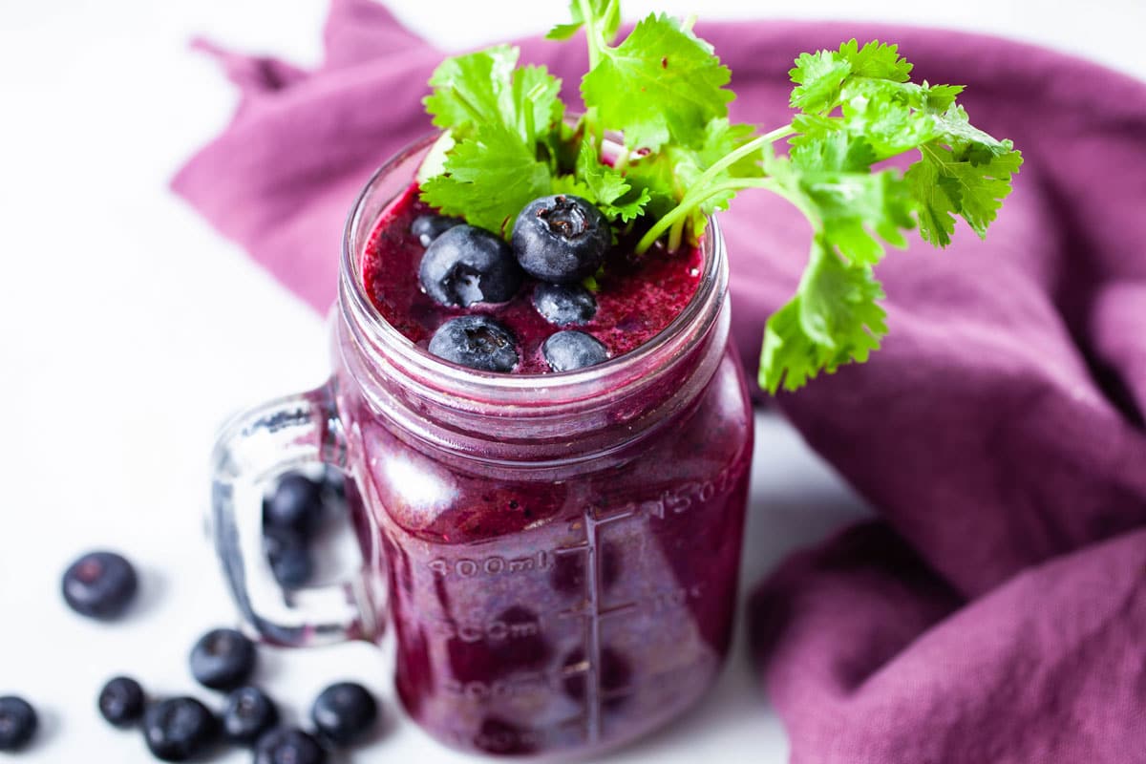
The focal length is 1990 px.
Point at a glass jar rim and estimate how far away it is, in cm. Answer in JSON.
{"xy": [521, 384], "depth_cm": 35.9}
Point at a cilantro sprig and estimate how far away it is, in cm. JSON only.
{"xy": [724, 160], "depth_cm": 35.4}
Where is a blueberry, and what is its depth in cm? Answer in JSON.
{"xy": [469, 268], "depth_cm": 37.4}
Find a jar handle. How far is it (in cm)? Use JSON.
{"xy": [243, 522], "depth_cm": 43.3}
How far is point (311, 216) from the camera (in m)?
0.539
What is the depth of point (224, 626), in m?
0.479
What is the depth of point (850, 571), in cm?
48.4
